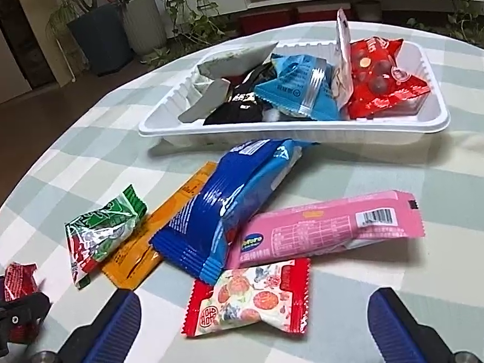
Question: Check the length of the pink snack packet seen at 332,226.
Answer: roughly 12 cm

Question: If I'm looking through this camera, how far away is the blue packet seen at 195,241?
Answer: roughly 21 cm

